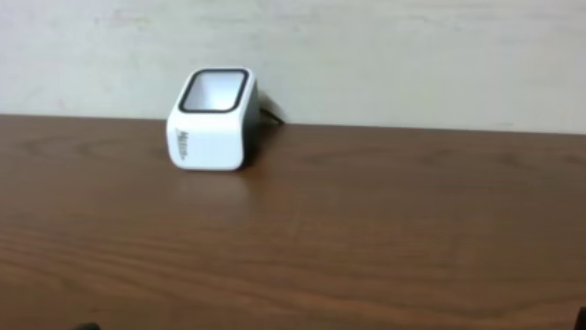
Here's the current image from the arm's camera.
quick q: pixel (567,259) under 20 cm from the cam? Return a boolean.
false

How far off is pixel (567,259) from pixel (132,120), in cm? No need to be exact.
~59 cm

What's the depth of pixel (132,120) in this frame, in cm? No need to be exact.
I'd say 69 cm.

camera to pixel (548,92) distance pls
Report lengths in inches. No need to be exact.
It's 21 in away.

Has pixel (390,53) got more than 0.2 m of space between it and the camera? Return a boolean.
true

